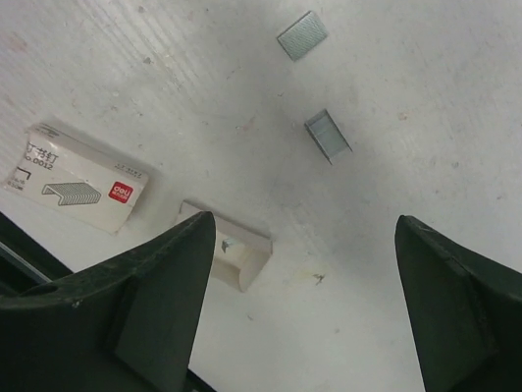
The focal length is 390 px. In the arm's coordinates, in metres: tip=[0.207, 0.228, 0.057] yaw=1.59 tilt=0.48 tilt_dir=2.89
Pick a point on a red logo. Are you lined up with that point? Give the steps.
Red logo: pixel (121, 191)
Spot straight below the gripper: (291, 169)
Gap right in the image ≈ -0.078 m
Gap up in the image ≈ 0.000 m
Image right, in the arm's axes = (cos(yaw), sin(yaw)) = (cos(1.59), sin(1.59)) = (-0.019, 1.000)
Image up, in the arm's axes = (-sin(yaw), cos(yaw)) = (-1.000, -0.019)
Move = gap right × image right + gap up × image up = -0.078 × (-0.019, 1.000) + 0.000 × (-1.000, -0.019) = (0.001, -0.078) m
Target = tip + move = (0.207, 0.228) + (0.001, -0.078) = (0.208, 0.150) m
Length of the move = √(0.001² + (-0.078)²) = 0.078 m
Lined up (within 0.02 m)? 0.078 ≥ 0.02, so no
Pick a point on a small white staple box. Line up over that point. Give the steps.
Small white staple box: pixel (69, 176)
Spot straight below the gripper: (291, 169)
Gap right in the image ≈ -0.099 m
Gap up in the image ≈ 0.009 m
Image right, in the arm's axes = (cos(yaw), sin(yaw)) = (cos(1.59), sin(1.59)) = (-0.019, 1.000)
Image up, in the arm's axes = (-sin(yaw), cos(yaw)) = (-1.000, -0.019)
Move = gap right × image right + gap up × image up = -0.099 × (-0.019, 1.000) + 0.009 × (-1.000, -0.019) = (-0.007, -0.099) m
Target = tip + move = (0.207, 0.228) + (-0.007, -0.099) = (0.200, 0.129) m
Length of the move = √((-0.007)² + (-0.099)²) = 0.099 m
Lined up to begin with (within 0.02 m)? 0.099 ≥ 0.02, so no
